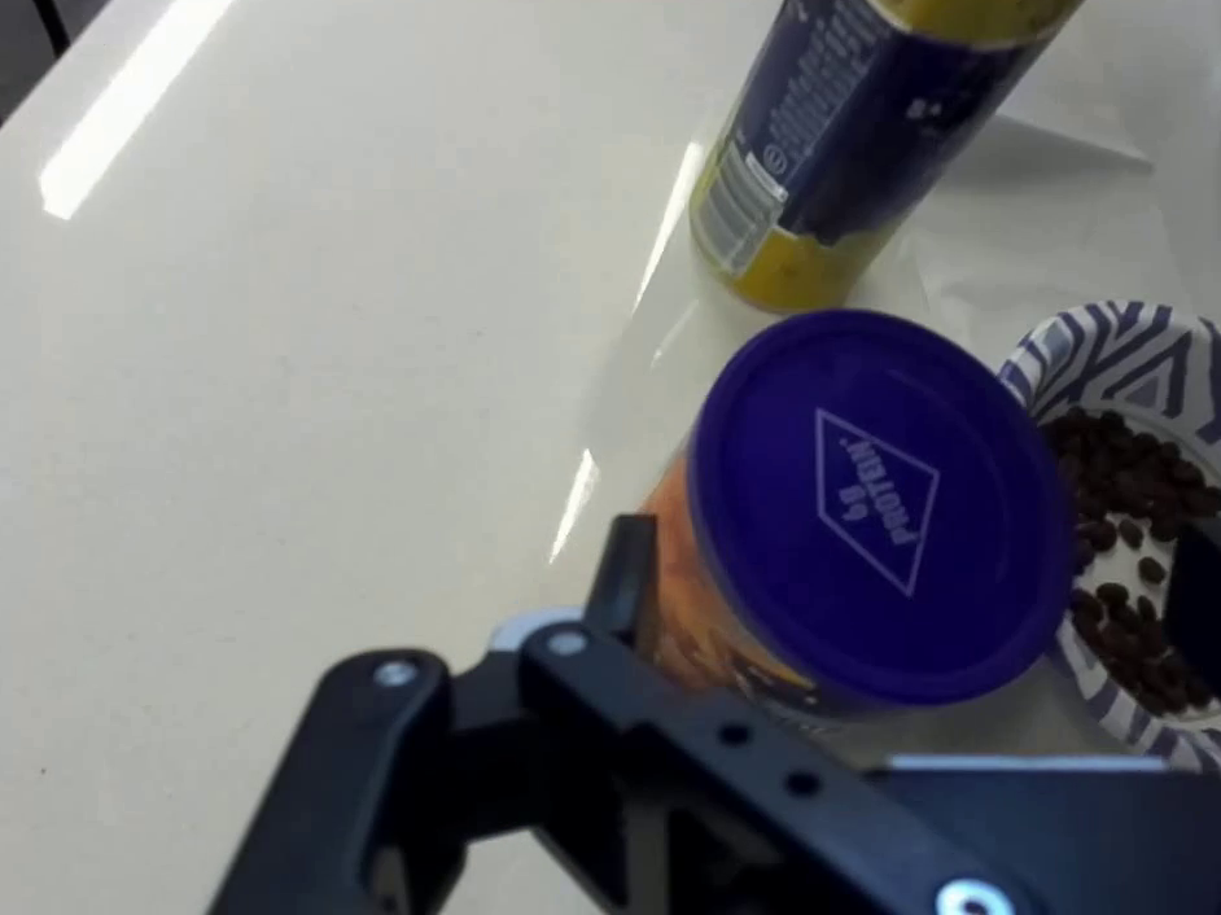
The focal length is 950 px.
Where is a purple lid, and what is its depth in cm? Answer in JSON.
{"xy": [878, 498], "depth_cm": 19.5}
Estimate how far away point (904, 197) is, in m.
0.242
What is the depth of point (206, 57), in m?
0.254
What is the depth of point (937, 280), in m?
0.315
